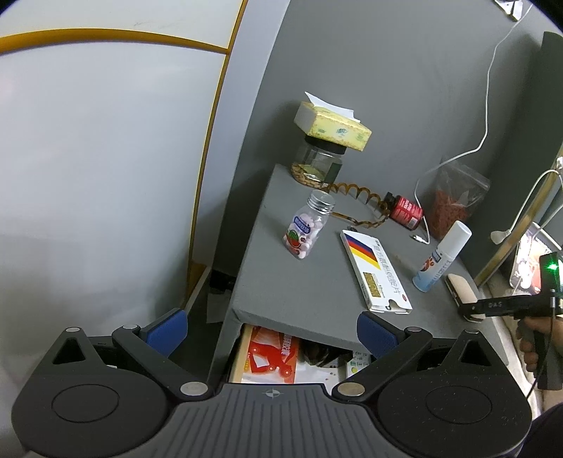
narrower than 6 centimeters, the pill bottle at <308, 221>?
Yep.
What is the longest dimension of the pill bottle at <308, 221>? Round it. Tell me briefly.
It's 10 centimeters long.
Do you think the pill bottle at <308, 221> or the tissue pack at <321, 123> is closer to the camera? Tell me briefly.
The pill bottle is closer to the camera.
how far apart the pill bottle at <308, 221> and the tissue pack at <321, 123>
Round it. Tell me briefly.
About 25 centimeters.
